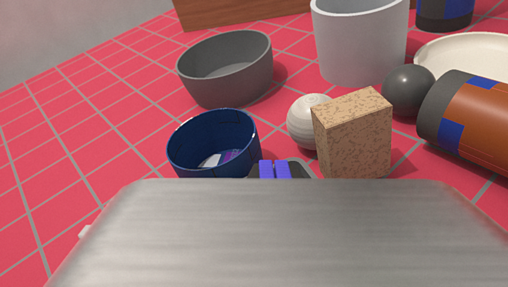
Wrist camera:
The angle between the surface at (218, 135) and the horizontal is 85°.
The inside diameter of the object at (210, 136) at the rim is 6.3 cm.
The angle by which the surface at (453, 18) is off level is 89°.
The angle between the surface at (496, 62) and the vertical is 90°.
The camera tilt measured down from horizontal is 40°.
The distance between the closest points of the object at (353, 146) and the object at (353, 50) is 8.4 cm.
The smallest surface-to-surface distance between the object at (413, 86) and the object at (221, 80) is 10.8 cm.
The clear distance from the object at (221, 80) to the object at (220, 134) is 5.5 cm.
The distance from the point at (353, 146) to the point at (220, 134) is 11.1 cm.
